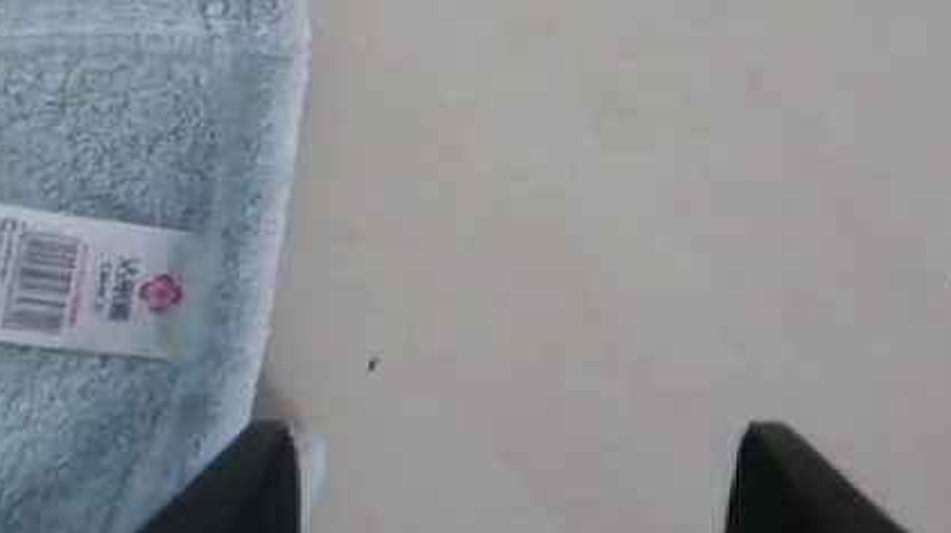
Lateral offset direction of the white label @ (64, 281) relative to the TCP: left or right?
left
In the direction the gripper is pointing, how far off is the white label @ (64, 281), in millimeters?
142
